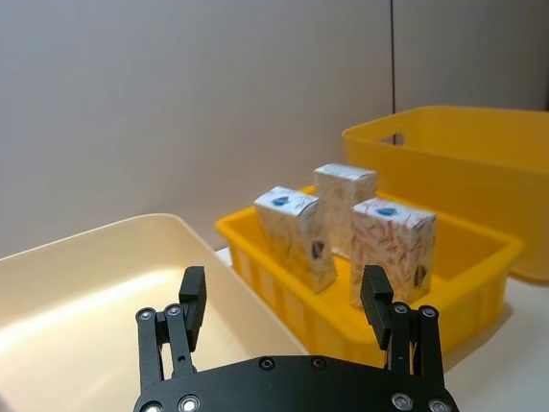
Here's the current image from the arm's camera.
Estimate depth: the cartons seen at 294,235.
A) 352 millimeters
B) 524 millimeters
A
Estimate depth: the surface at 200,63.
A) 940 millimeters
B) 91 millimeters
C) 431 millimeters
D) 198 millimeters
C
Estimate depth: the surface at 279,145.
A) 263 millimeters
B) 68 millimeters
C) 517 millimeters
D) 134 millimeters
C
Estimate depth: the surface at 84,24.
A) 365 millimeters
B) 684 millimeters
A
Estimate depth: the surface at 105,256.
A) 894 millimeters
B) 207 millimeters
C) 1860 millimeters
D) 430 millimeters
D
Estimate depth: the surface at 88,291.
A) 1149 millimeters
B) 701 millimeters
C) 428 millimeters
C
